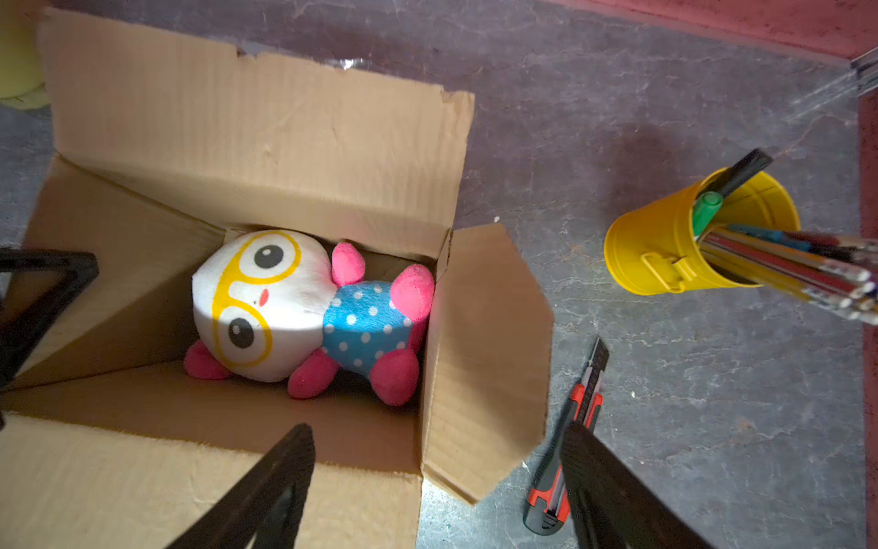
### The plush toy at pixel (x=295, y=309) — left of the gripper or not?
Yes.

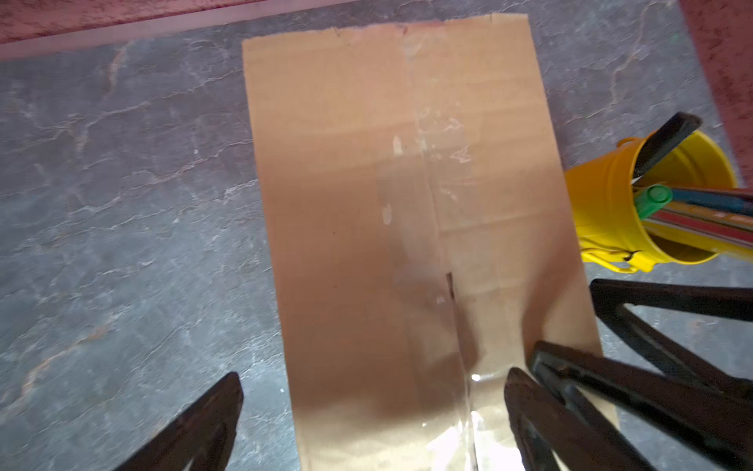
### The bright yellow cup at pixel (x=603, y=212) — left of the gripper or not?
No.

